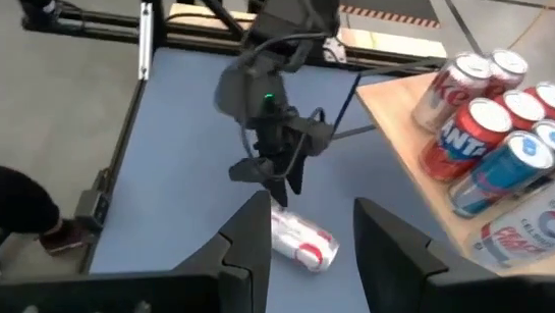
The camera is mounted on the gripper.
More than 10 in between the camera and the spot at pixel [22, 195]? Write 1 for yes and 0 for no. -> 1
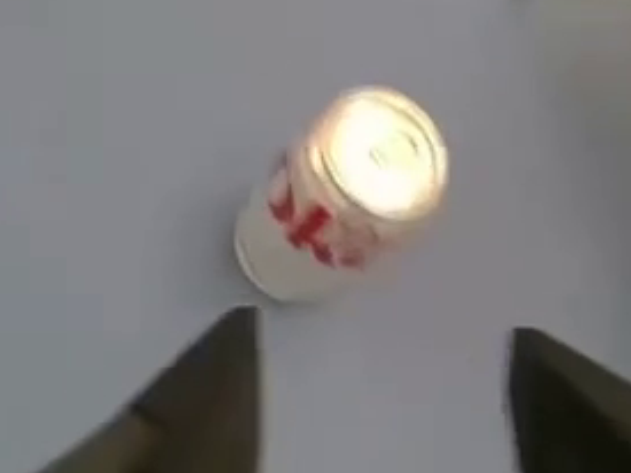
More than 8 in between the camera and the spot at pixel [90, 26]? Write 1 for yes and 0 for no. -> 1
